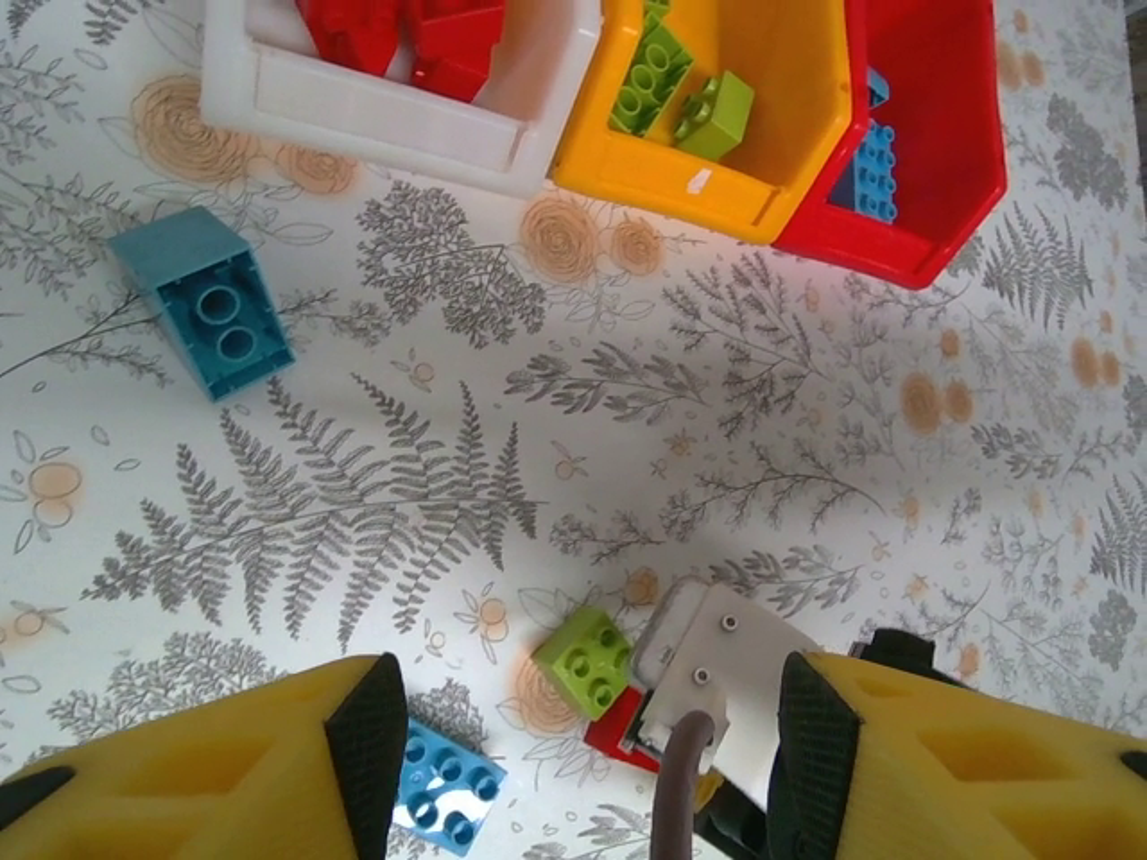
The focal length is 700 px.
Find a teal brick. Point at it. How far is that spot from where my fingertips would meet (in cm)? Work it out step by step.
Where the fingertips would meet: at (593, 686), depth ≈ 9.4 cm
Teal brick: at (201, 323), depth ≈ 22.1 cm
Forward = object depth − fingertip depth = 22.1 − 9.4 = 12.7 cm
Right of the fingertips ≈ -12.2 cm
Down from the fingertips ≈ -6.9 cm
Total distance = √(forward² + right² + down²) = √(12.7² + (-12.2)² + (-6.9)²) = 18.9 cm
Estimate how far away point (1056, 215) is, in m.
0.55
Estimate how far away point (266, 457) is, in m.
0.25
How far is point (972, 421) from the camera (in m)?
0.46
